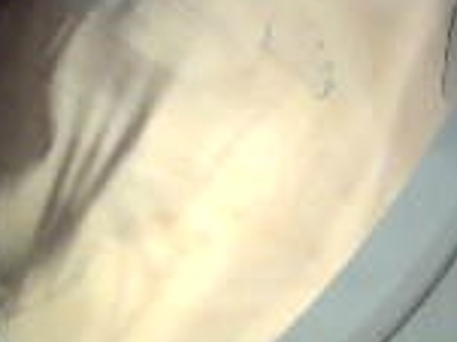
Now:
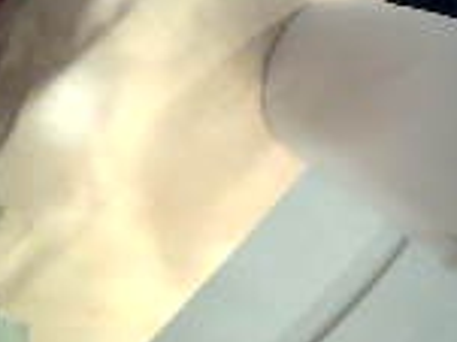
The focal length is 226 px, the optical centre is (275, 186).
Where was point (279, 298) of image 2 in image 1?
[375, 272]
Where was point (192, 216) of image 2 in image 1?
[402, 147]
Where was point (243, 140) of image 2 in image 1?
[435, 87]
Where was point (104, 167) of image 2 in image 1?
[393, 82]
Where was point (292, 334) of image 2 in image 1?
[389, 306]
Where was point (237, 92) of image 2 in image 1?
[441, 49]
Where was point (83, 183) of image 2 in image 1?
[381, 90]
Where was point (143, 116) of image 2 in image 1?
[416, 49]
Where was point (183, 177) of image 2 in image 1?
[412, 107]
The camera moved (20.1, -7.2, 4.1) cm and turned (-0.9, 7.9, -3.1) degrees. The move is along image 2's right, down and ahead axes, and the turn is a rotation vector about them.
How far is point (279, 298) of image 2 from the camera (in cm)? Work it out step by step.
Match in image 1: (375, 272)
Lens distortion: too large to triangulate
Estimated depth ≈ 68.0 cm
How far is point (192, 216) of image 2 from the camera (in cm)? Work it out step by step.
Match in image 1: (402, 147)
Lens distortion: too large to triangulate
Estimated depth ≈ 21.9 cm
